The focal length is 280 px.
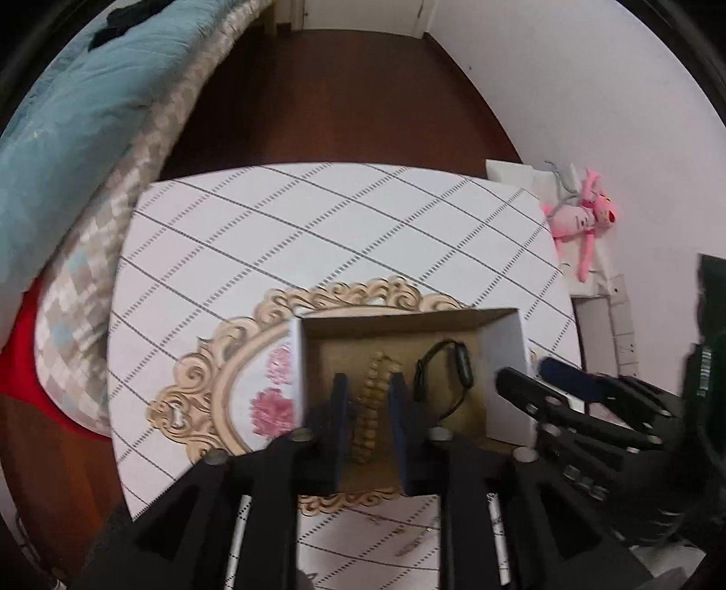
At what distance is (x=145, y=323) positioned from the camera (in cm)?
21.9

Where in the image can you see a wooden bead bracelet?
[372, 404]

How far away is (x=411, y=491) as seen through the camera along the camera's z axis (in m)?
0.07

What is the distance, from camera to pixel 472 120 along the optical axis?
104.2 centimetres

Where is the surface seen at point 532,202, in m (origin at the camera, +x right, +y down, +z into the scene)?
(0.249, -0.158, 0.339)

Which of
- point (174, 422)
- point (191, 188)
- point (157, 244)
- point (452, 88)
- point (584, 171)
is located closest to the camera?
point (174, 422)

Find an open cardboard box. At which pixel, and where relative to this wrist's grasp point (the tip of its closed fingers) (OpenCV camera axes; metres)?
(504, 345), offset (0.124, -0.002, 0.093)

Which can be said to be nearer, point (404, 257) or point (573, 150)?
point (404, 257)

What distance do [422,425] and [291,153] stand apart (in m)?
0.97

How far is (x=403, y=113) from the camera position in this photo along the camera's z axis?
0.97 meters

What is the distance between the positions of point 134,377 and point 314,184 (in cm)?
28.5

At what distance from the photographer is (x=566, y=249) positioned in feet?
2.17

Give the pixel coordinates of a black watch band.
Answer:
[454,368]

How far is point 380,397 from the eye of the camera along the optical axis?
0.24 metres

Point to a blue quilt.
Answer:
[68,114]

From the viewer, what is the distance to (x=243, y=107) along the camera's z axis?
856 mm

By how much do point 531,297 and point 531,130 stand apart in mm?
944

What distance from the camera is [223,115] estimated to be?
83.0 cm

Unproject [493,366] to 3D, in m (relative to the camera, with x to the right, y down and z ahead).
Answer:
(0.121, 0.055, 0.240)

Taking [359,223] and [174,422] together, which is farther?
[359,223]

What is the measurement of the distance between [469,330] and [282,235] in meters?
0.21
